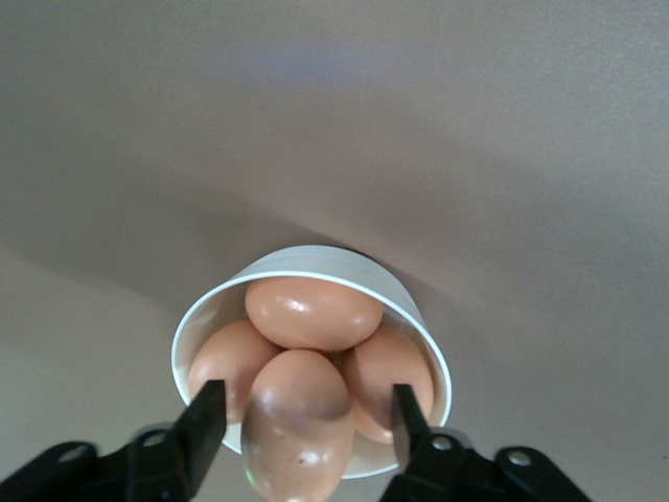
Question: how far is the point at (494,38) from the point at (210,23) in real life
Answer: Around 10.3cm.

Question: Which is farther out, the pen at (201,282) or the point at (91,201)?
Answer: Not in frame.

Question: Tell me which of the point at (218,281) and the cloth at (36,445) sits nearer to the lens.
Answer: Cloth not visible.

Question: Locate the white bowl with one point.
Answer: (412,315)

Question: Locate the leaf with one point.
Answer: Can't see any leaf.

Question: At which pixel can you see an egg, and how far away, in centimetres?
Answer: (298,429), 13.8cm

